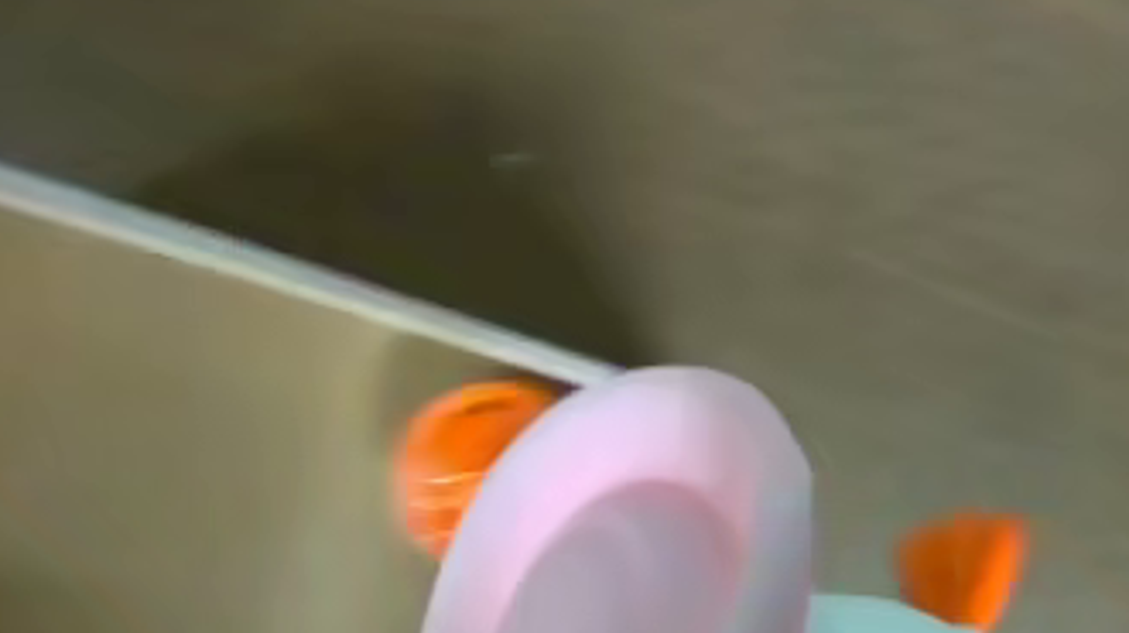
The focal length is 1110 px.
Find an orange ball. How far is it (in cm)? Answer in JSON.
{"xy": [470, 425], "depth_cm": 30.2}
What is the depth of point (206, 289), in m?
0.313
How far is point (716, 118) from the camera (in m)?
0.326
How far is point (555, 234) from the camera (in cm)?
32.3
